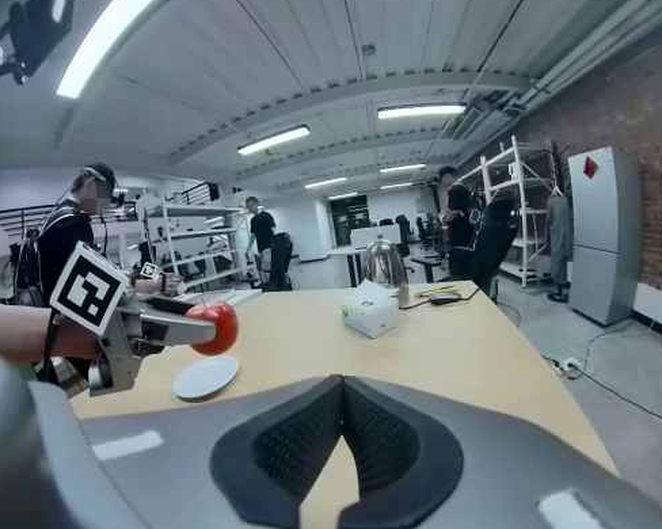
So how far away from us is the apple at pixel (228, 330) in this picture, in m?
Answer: That's 0.26 metres.
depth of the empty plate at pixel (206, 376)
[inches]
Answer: 15 inches from the camera.
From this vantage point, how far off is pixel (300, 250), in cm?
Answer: Depth: 546 centimetres.
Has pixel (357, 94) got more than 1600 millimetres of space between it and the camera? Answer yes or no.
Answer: Yes
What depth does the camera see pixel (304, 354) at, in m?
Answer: Roughly 0.44 metres from the viewpoint.
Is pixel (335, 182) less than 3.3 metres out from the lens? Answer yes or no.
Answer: No
